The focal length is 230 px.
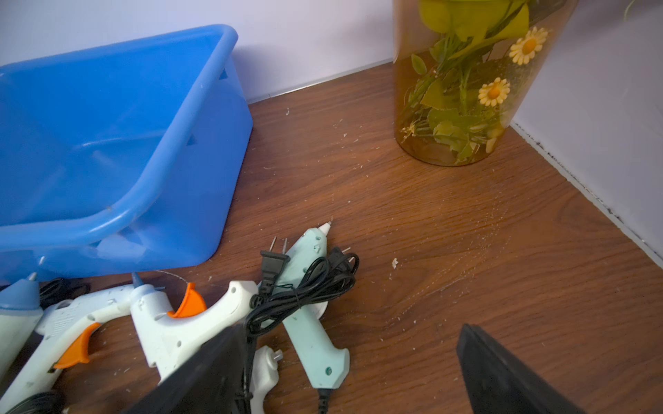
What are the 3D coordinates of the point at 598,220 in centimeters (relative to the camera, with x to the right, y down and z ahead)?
(27.2, 1.2, 24.5)

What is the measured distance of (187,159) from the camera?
0.669ft

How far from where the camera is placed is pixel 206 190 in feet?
0.776

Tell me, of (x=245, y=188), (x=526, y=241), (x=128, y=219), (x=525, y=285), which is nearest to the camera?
(x=128, y=219)

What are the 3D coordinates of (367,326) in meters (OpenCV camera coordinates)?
(0.024, 0.103, 0.216)

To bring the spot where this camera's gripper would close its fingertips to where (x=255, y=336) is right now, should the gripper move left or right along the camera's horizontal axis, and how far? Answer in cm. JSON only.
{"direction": "left", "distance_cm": 7.4}

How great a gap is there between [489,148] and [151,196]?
1.162ft

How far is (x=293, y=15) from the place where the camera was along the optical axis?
37.0cm

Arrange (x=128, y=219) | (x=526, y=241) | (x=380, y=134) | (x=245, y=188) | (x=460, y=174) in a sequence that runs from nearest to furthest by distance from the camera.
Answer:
(x=128, y=219) < (x=526, y=241) < (x=460, y=174) < (x=245, y=188) < (x=380, y=134)

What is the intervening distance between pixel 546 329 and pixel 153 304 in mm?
355

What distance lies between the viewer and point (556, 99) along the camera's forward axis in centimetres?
32.6

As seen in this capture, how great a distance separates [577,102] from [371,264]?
0.336 meters

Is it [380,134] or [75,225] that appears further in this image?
[380,134]

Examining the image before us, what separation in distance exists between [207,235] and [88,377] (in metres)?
0.168

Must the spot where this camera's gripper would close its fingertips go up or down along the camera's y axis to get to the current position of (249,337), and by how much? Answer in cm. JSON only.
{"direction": "down", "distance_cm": 4.7}

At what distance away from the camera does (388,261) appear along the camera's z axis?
0.248 meters

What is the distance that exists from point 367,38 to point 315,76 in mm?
114

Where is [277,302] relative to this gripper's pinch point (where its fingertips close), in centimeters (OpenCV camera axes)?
(-5.8, 2.2, 9.8)

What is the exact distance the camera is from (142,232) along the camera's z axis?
0.195 m

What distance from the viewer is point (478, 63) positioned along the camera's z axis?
21.2cm

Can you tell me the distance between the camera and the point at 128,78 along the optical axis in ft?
1.131

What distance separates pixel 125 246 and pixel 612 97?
53.3 cm

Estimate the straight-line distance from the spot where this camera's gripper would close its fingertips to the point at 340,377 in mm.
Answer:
111

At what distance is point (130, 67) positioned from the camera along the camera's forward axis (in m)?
0.335

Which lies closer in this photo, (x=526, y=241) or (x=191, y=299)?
(x=191, y=299)

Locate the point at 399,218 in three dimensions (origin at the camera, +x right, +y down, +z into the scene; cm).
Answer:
(6.9, 1.1, 27.6)

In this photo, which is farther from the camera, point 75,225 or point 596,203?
point 596,203
